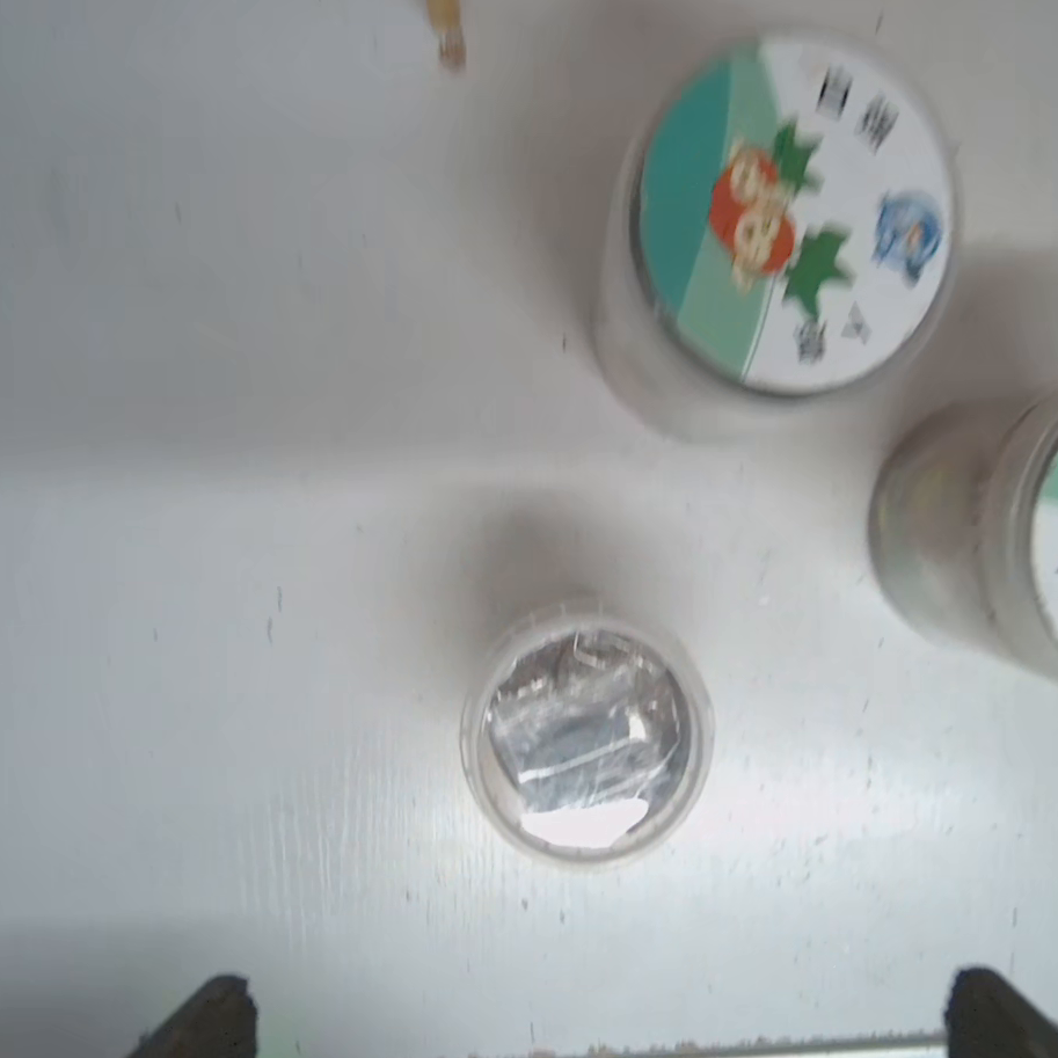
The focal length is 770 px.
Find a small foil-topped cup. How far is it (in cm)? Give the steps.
Location: (585, 735)
Opposite edges: (535, 850), (644, 633)
Span in the image = √((644 - 535)² + (850 - 633)²) = 243 px
Physical span ≈ 6.3 cm
Distance from the camera = focal length · physical span / span in the image = 770 · 6.3 / 243 = 20.0 cm
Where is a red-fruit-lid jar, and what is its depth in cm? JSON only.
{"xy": [793, 216], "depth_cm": 18.2}
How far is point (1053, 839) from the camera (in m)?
0.29
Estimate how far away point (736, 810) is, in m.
0.28
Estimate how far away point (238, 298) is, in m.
0.26
